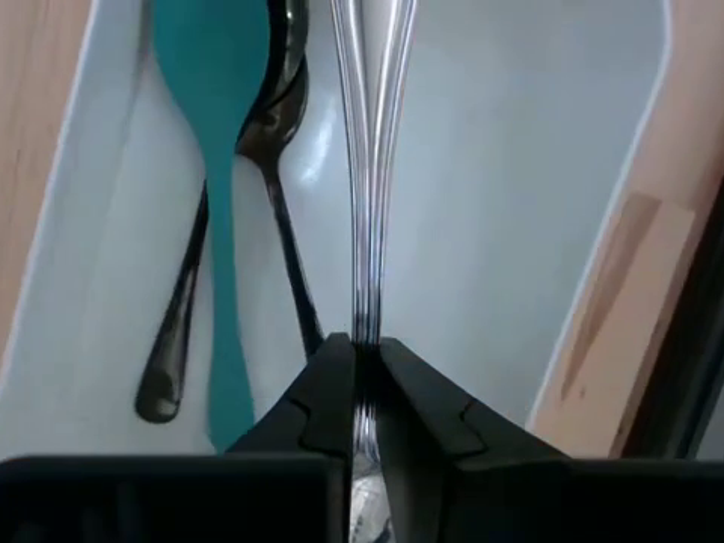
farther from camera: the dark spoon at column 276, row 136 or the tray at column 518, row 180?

The tray

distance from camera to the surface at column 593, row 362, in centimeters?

About 24.6 cm

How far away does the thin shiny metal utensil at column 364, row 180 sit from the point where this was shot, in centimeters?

About 9.5 cm

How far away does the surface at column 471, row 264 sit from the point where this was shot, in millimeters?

About 218 mm

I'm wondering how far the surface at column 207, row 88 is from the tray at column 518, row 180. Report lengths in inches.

About 5.3 in

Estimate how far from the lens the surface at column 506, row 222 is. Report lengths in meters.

About 0.219 m

